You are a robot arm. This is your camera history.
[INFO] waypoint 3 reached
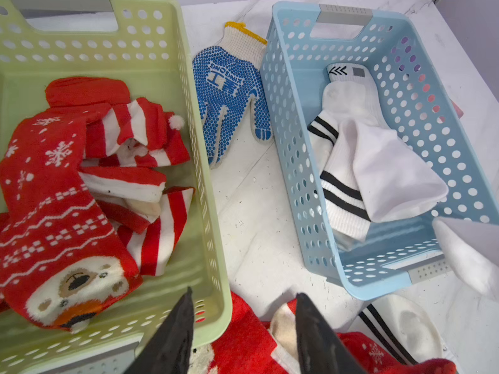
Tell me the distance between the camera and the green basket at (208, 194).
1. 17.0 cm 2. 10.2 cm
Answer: 1. 17.0 cm
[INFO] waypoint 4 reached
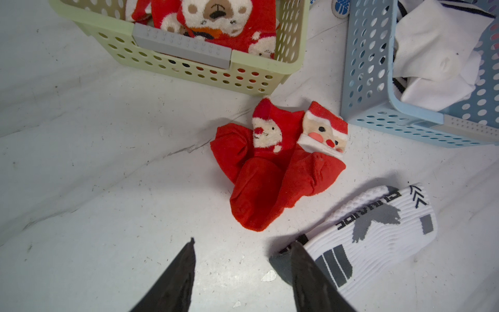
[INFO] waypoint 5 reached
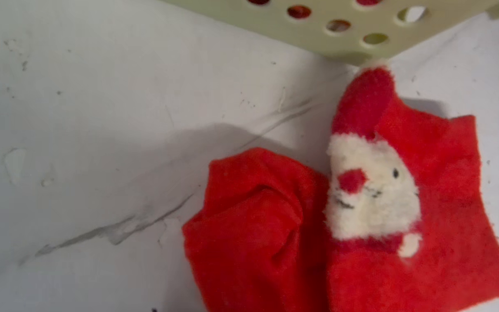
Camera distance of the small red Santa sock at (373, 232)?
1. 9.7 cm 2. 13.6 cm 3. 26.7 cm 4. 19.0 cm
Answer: 1. 9.7 cm
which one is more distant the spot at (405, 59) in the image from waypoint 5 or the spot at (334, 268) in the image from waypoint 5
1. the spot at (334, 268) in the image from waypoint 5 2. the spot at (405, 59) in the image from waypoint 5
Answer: 2. the spot at (405, 59) in the image from waypoint 5
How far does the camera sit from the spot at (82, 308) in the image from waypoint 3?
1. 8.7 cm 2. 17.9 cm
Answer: 2. 17.9 cm
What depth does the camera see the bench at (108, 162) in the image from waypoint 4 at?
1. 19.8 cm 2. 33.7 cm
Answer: 1. 19.8 cm
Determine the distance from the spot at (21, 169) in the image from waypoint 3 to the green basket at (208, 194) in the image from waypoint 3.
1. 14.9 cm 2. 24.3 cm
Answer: 1. 14.9 cm
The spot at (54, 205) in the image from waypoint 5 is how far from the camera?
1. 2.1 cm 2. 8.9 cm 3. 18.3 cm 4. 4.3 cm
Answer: 2. 8.9 cm
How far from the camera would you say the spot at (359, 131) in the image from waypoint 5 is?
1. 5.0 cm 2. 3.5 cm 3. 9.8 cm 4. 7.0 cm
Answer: 3. 9.8 cm
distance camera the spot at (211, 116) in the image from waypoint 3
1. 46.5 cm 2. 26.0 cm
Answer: 2. 26.0 cm
